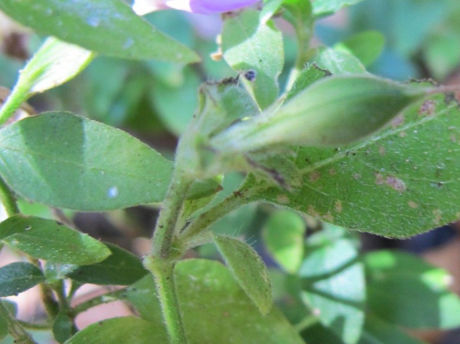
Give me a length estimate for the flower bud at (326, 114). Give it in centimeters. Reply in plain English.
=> About 1.8 centimeters.
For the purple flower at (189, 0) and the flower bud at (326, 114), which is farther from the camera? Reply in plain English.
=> I think the purple flower.
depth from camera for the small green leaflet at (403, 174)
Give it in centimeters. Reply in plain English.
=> Roughly 9.1 centimeters.
